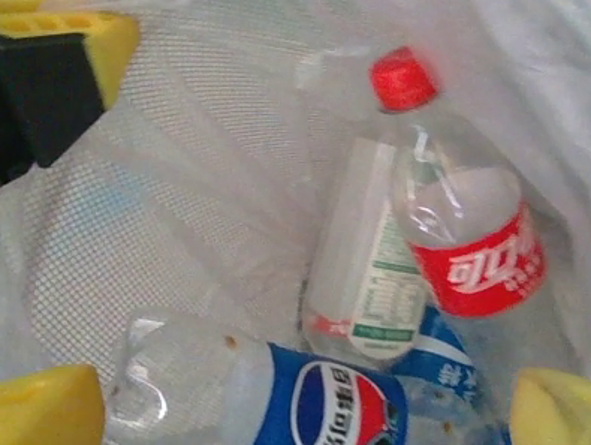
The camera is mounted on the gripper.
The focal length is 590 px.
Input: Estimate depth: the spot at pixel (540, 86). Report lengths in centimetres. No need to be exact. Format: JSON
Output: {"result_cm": 14}
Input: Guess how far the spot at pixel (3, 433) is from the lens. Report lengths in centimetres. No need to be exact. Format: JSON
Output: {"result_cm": 7}
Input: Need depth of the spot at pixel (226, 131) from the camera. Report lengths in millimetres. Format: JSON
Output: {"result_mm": 315}
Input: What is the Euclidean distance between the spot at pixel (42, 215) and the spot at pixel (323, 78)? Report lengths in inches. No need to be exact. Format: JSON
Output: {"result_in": 6}
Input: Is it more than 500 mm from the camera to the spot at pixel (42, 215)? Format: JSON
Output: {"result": false}
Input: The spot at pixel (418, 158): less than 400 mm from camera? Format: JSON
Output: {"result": true}
